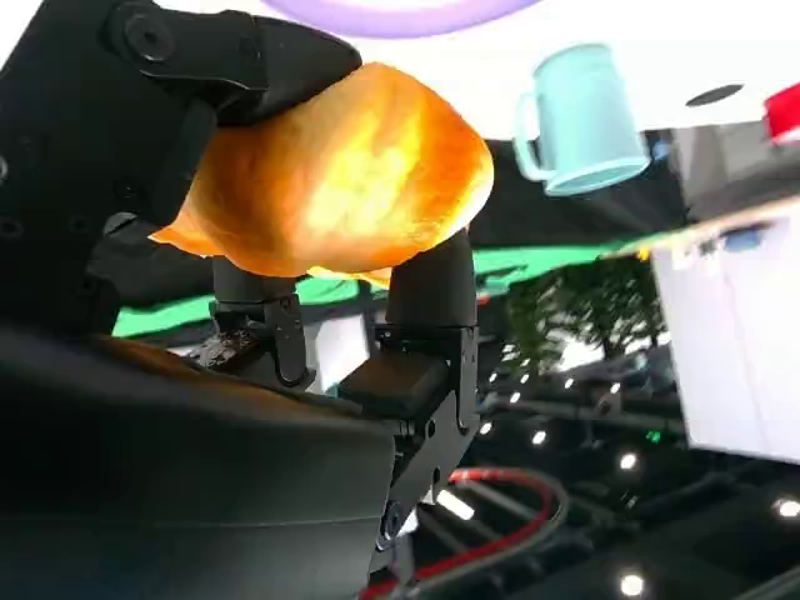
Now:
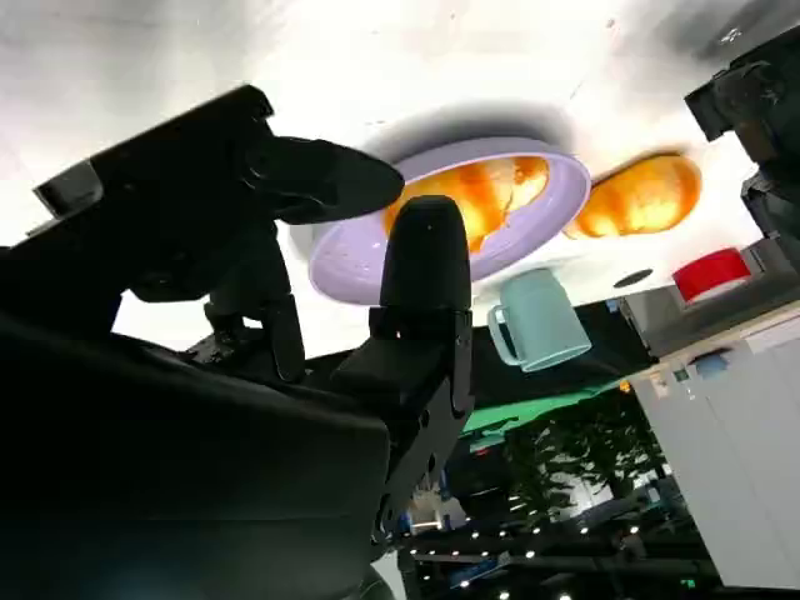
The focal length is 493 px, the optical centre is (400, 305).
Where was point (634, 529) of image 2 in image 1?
[615, 387]
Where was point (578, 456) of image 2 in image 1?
[578, 317]
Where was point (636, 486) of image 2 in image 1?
[628, 351]
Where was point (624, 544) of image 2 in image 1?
[604, 398]
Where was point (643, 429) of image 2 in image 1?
[649, 299]
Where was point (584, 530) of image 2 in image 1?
[568, 383]
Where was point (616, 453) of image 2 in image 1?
[616, 318]
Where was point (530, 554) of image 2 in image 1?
[515, 397]
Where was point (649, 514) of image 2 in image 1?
[632, 376]
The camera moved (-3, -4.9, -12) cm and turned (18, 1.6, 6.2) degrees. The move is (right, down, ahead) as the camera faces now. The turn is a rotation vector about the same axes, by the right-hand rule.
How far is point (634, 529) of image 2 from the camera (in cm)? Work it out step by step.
In image 1: (615, 387)
Lens distortion: small
Corrected for the turn = (615, 387) rotated by (-18, -1.6, -6.2) degrees = (637, 532)
Parallax in x = 637 - 634 = 3 px, too small to triangulate
Depth ~ 366.2 cm
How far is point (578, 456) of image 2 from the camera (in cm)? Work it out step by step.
In image 1: (578, 317)
Lens distortion: small
Corrected for the turn = (578, 317) rotated by (-18, -1.6, -6.2) degrees = (580, 457)
Parallax in x = 580 - 578 = 2 px, too small to triangulate
Depth ~ 365.3 cm
